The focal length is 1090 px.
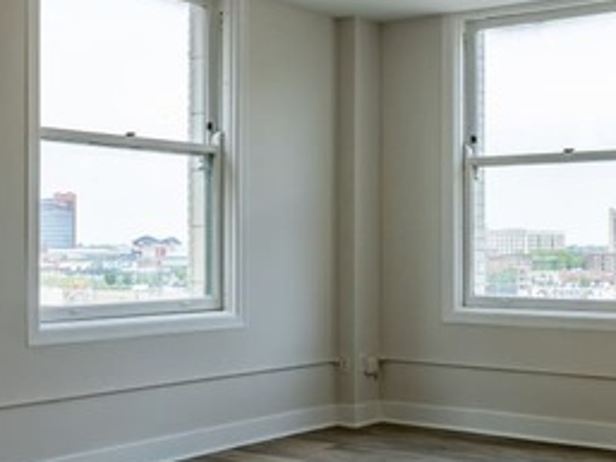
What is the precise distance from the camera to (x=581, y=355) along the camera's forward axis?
6.07 metres

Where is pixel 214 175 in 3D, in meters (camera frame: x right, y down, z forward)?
(-0.52, -0.30, 6.12)

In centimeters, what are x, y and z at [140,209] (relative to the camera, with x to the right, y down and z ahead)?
(-87, -11, 572)

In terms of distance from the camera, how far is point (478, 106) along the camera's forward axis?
6.68 metres

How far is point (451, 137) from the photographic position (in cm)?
665

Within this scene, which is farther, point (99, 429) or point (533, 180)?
point (533, 180)

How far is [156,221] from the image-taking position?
582cm

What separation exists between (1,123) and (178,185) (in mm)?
1269

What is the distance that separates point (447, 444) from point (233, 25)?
8.62 ft

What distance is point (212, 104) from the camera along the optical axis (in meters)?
6.12

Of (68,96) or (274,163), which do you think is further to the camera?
(274,163)

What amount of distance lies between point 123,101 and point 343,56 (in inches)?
67.0

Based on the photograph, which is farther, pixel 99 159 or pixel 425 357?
pixel 425 357

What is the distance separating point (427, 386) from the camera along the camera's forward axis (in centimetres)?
669

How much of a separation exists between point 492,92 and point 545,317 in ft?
4.65

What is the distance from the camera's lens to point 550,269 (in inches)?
251

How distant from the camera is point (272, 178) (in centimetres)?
635

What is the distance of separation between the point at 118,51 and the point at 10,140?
3.04 feet

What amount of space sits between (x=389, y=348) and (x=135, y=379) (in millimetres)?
1951

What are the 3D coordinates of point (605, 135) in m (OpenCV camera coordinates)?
(1.68, -0.54, 6.15)

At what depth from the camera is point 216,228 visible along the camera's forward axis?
6132 mm
